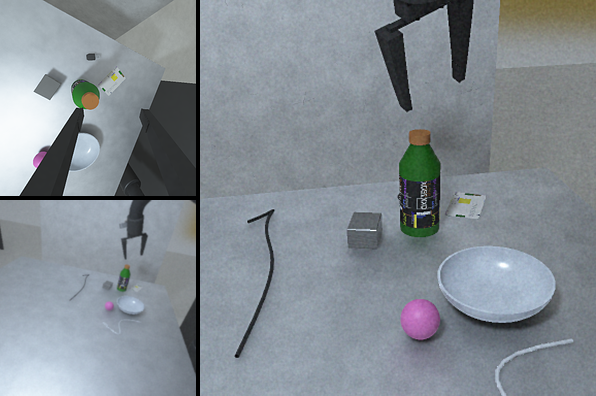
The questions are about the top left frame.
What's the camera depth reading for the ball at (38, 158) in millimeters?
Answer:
312
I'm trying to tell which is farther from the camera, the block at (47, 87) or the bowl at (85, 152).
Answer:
bowl
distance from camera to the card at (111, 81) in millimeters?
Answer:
352
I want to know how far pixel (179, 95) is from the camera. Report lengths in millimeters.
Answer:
533
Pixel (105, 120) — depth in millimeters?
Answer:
380
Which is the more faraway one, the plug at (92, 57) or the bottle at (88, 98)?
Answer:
plug
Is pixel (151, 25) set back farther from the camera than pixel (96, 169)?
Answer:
yes
